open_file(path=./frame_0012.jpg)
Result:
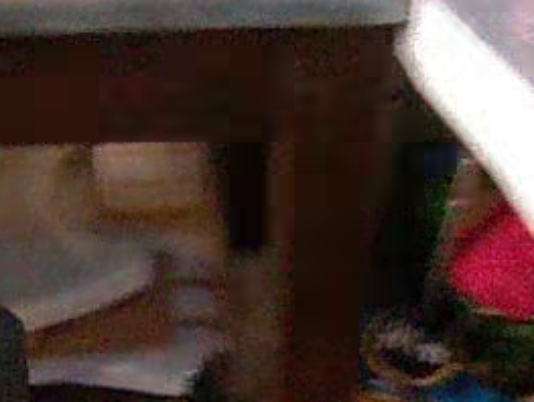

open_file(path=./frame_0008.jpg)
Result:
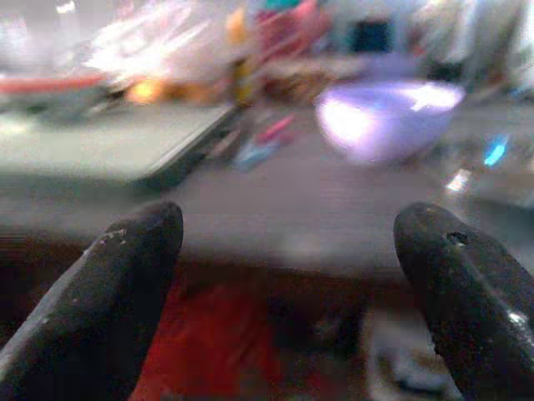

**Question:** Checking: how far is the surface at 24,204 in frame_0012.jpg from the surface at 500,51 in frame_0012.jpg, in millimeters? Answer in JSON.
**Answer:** {"value_mm": 723}

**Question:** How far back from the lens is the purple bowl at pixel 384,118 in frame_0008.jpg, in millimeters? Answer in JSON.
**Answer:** {"value_mm": 293}

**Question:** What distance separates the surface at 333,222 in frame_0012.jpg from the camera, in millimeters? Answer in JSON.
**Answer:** {"value_mm": 526}

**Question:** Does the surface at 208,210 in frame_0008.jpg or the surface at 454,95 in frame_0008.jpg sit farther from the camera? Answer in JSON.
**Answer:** {"value": "surface at 454,95 in frame_0008.jpg"}

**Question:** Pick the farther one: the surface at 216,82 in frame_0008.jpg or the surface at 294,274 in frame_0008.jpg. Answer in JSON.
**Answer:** {"value": "surface at 216,82 in frame_0008.jpg"}

